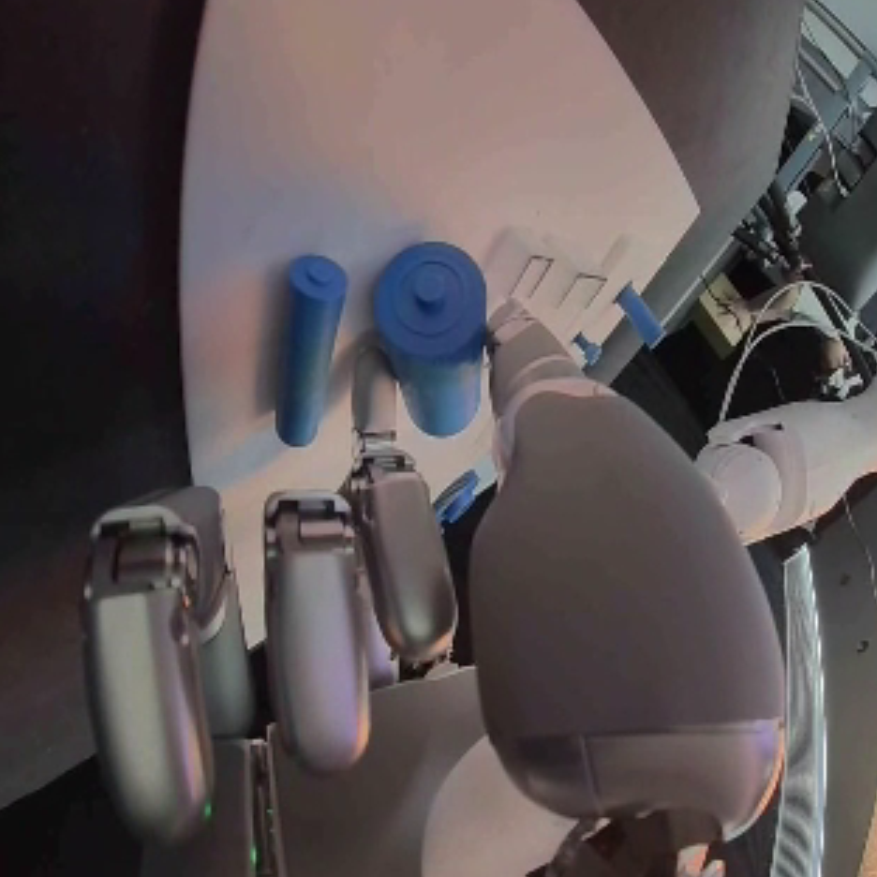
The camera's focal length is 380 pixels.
Query: longest dimension the short blue cylinder at [316, 288]
Report lengths in inches. A rough figure will do. Tell me briefly.
Result: About 2in, I think.
Query: Range to the short blue cylinder at [316, 288] (inches)? A rough figure will do. Tell me briefly.
Result: Its depth is about 3in.
